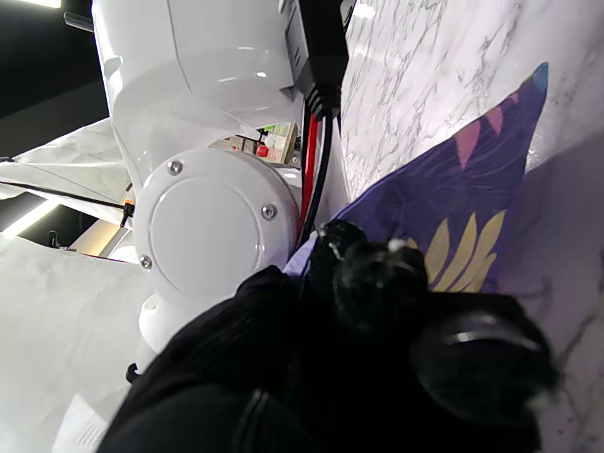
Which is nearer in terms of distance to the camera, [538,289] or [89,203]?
[538,289]

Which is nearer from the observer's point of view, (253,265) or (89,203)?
(253,265)

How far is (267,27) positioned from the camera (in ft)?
0.467

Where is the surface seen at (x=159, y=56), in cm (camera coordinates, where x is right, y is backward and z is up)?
(-6.2, -15.1, 7.4)

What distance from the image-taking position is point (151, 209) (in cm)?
15.0

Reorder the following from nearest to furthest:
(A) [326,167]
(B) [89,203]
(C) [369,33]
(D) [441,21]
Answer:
(A) [326,167], (D) [441,21], (C) [369,33], (B) [89,203]

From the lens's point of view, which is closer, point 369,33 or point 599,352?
point 599,352

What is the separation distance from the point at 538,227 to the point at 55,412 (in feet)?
2.316

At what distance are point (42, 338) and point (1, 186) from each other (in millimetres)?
897

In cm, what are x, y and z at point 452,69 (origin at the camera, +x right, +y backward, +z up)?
(12.9, -30.3, 13.5)

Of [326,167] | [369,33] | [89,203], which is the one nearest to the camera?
[326,167]

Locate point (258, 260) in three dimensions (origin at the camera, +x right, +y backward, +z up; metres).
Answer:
(-0.018, -0.142, -0.014)

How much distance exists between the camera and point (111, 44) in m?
0.157

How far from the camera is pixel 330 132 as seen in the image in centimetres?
12.4

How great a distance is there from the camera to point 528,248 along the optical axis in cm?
18.5

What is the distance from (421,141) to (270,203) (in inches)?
9.09

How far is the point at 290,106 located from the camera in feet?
0.535

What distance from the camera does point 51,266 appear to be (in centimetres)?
74.1

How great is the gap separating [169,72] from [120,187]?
4.842 feet

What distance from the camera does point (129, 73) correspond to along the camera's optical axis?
155 mm

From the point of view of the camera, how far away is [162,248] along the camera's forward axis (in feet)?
0.496

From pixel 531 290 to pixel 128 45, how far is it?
22.7 centimetres

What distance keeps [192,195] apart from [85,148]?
1772mm
